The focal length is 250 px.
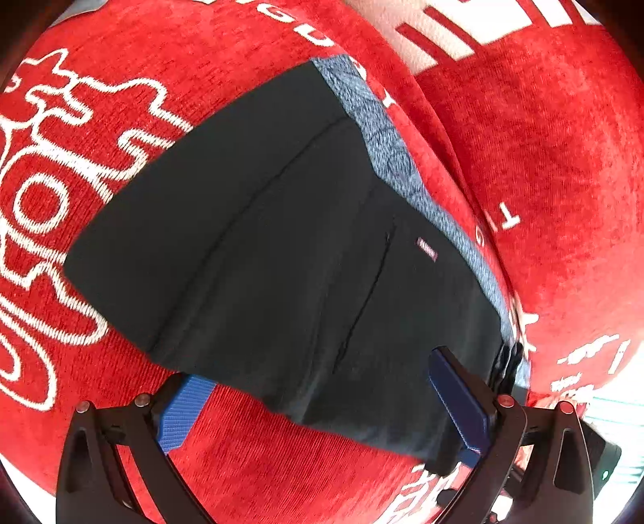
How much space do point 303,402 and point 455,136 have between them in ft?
0.935

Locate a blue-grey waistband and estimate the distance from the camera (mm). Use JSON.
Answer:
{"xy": [387, 145], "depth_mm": 152}

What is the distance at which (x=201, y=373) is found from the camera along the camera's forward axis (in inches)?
3.36

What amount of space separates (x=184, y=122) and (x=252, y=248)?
0.237 ft

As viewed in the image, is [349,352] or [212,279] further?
[349,352]

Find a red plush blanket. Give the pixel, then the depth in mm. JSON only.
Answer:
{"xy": [282, 464], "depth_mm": 116}

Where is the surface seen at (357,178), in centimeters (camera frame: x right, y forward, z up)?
(2.1, 13.8, 5.6)

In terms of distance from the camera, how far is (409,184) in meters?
0.166

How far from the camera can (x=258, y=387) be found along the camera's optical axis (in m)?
0.101

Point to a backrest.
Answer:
(564,161)

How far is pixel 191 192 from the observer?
90mm

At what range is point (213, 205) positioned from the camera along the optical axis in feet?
0.312

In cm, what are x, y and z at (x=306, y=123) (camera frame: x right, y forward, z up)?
(-0.9, 11.8, 8.1)

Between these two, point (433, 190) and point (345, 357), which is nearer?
point (345, 357)

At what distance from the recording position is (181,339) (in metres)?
0.083

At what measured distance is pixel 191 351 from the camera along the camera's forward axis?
84mm

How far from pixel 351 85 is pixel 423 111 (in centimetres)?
12.0

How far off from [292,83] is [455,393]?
0.173 meters

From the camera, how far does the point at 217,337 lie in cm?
9.1

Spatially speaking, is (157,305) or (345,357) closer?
(157,305)
